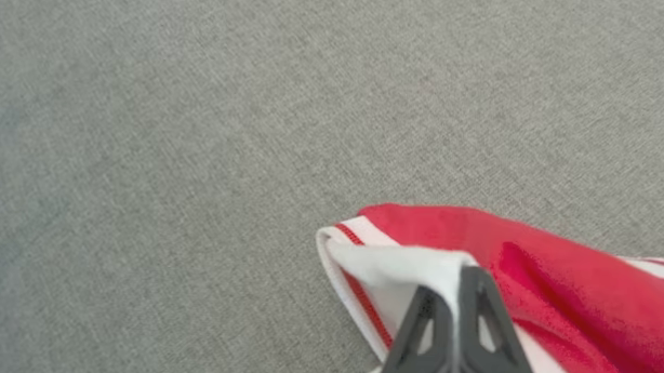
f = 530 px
> Which of pixel column 142, row 365 or pixel column 182, row 57 is the shorter distance from the camera? Answer in a sentence.
Pixel column 142, row 365 is closer to the camera.
> Which of pixel column 475, row 159 or pixel column 67, row 10 is the shorter distance from the camera? Answer in a sentence.
Pixel column 475, row 159 is closer to the camera.
> How far is pixel column 442, row 101 from me, looking through this camera in cm? Tell me briefly.
Estimated at 23.4 cm.
> Give me the range from the camera to pixel column 199, row 210. Measure in cm. Tell me briefly.
22.3 cm or so.
